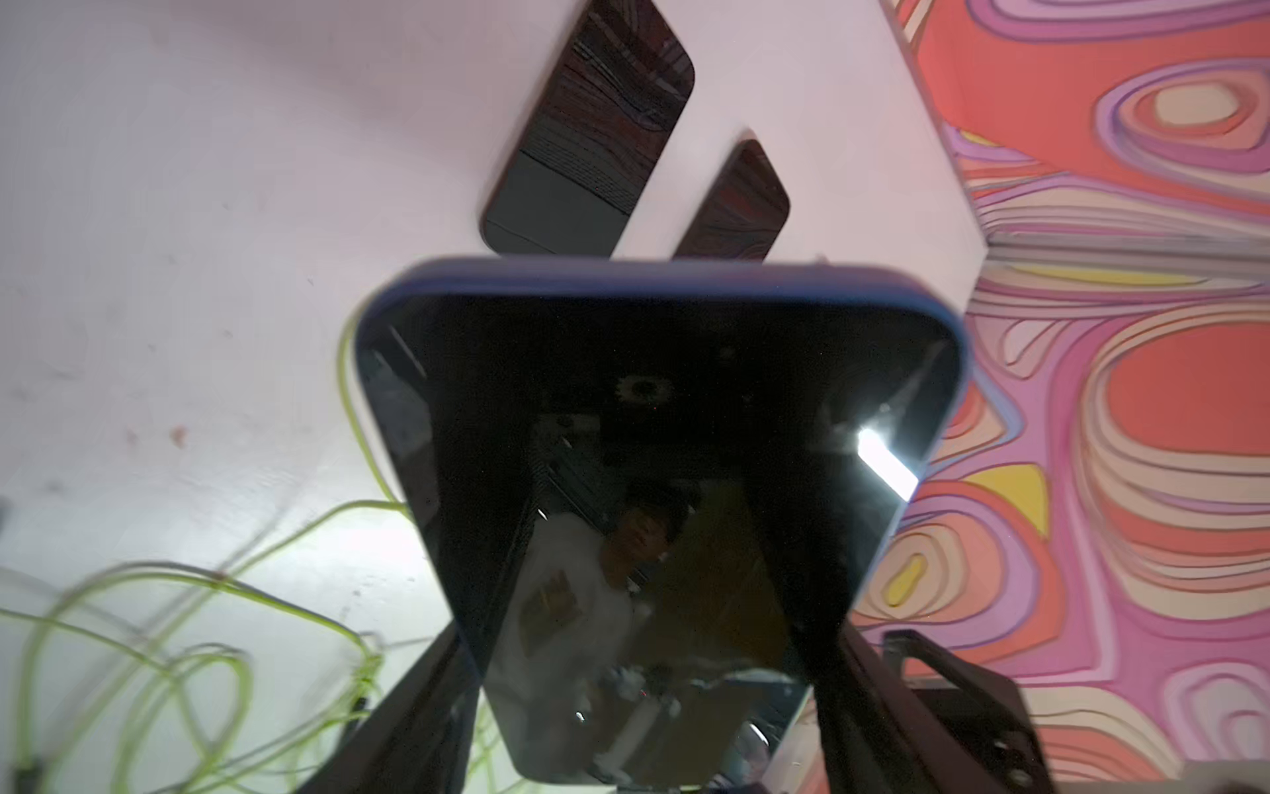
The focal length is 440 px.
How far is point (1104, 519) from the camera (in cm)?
57.3
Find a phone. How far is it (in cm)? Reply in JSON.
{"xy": [619, 89], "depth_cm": 23.6}
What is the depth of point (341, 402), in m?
0.202
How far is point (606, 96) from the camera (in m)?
0.233
